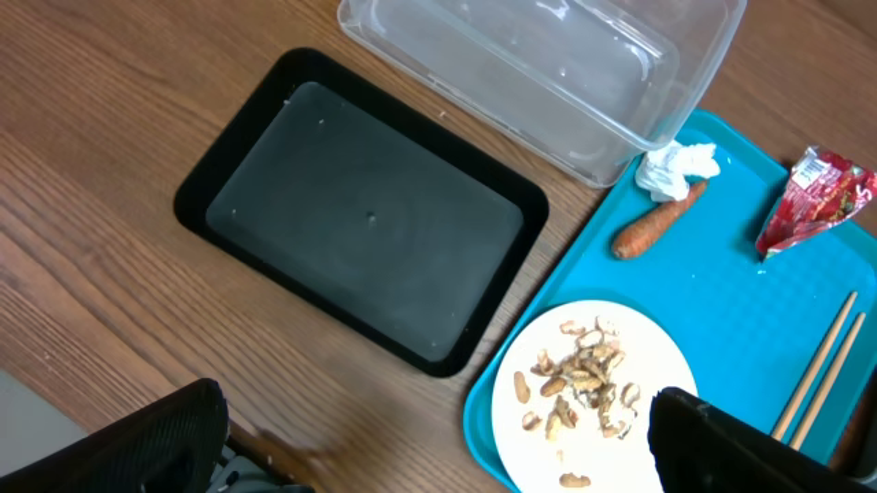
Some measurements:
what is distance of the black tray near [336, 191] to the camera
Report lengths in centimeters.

39.9cm

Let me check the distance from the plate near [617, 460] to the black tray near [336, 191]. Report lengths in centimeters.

34.2cm

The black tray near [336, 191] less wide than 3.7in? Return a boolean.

false

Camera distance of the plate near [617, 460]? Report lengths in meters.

0.383m

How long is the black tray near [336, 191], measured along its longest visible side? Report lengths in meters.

0.276m

